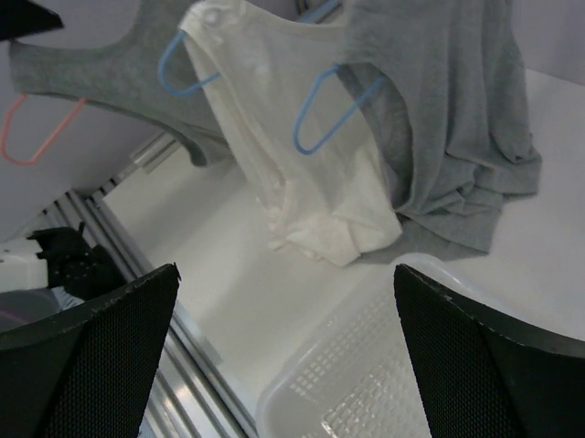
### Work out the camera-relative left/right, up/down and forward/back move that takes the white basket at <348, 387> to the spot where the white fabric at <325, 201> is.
Left by 1.0 inches, then up by 9.3 inches, then forward by 1.5 inches.

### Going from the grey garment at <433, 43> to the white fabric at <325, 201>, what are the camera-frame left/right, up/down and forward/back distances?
Left by 3.1 inches, then down by 5.0 inches, then forward by 6.8 inches.

